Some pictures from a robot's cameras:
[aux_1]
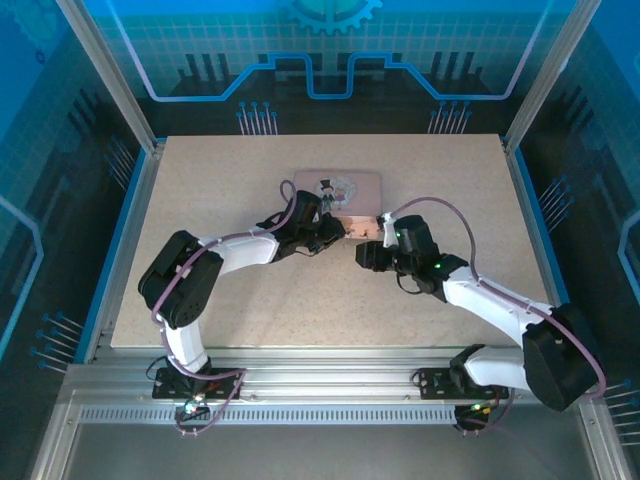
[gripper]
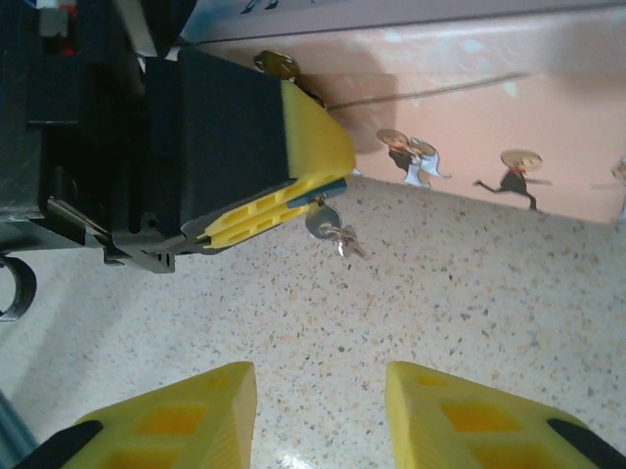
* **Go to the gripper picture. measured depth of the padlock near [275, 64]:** 14.5 centimetres
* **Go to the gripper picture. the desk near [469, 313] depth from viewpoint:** 19.0 centimetres
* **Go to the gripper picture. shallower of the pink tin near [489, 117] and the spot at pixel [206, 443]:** the spot at pixel [206, 443]
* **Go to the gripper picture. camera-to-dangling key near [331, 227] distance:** 14.7 centimetres
